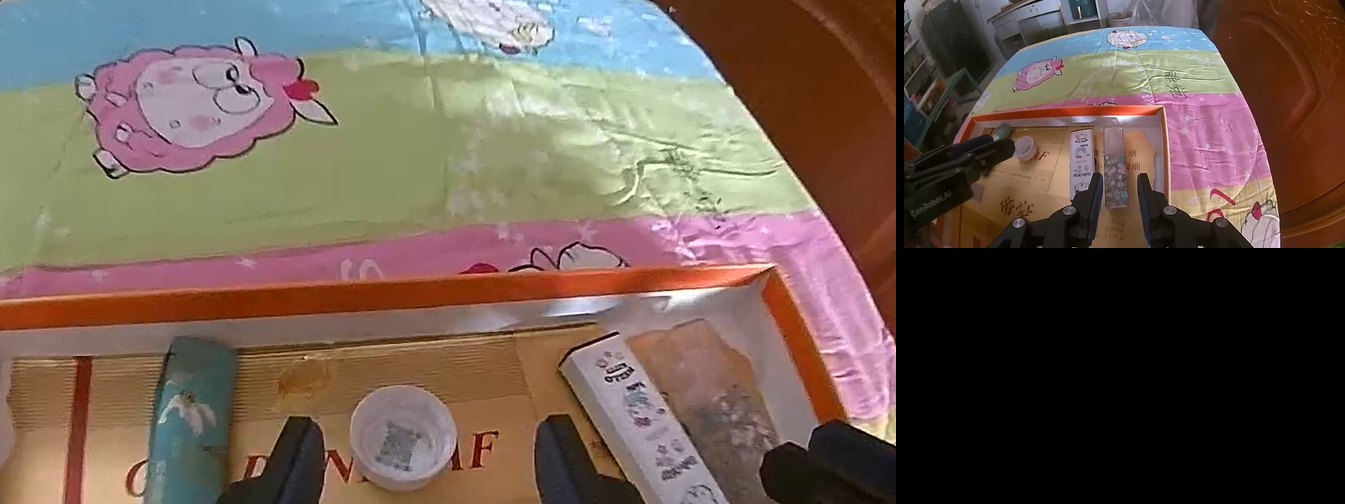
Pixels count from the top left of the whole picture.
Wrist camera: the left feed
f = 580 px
- width of the white cap at <399, 451>? Give it in metres. Just the number.
= 0.031
- Estimate the distance from the camera to the white cap at <399, 451>. Give it in metres. Just the number.
= 0.161
- For the white cartoon-print carton at <646, 431> and the teal tube at <186, 431>, which is farther from the camera?
= white cartoon-print carton
- What's the range from the camera to the orange-rimmed cardboard box at <345, 287>? Give it in metres. Just the number.
= 0.165
